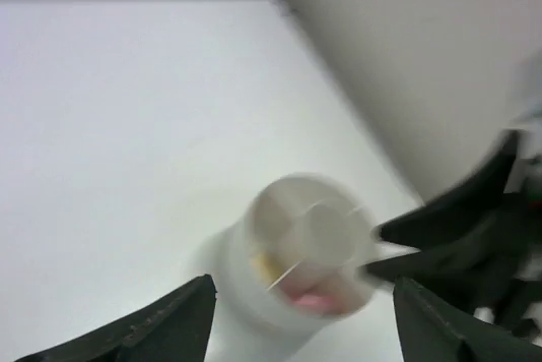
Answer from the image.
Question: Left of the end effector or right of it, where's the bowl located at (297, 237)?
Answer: Going by the photo, left.

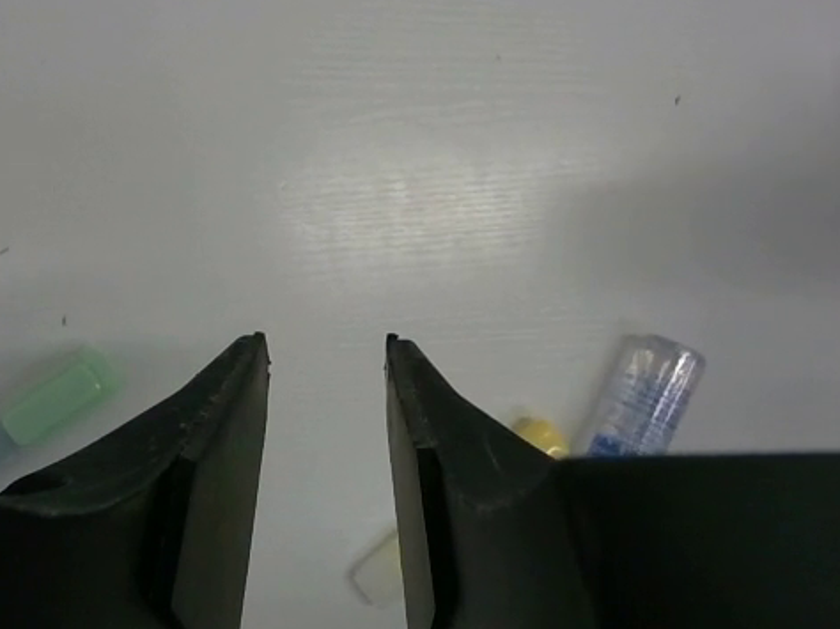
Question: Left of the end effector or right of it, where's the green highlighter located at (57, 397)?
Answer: Going by the photo, left.

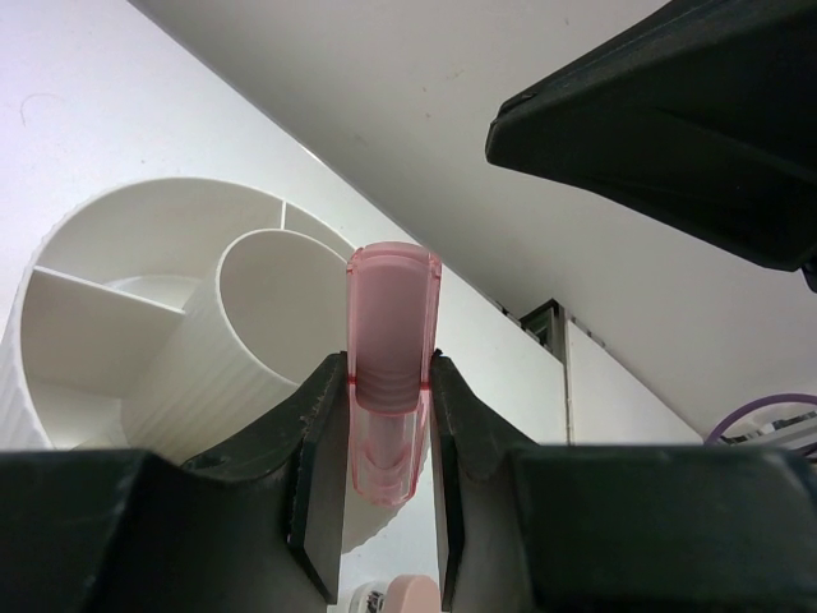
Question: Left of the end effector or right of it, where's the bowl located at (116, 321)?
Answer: Going by the photo, left.

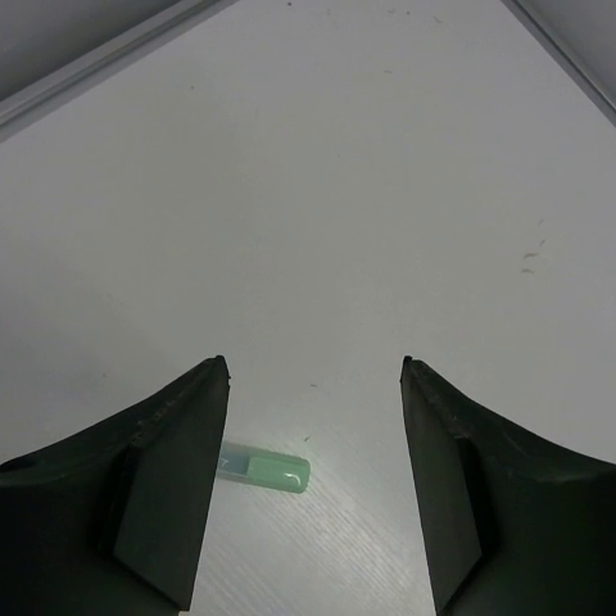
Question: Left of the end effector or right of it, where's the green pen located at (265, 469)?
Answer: Going by the photo, left.

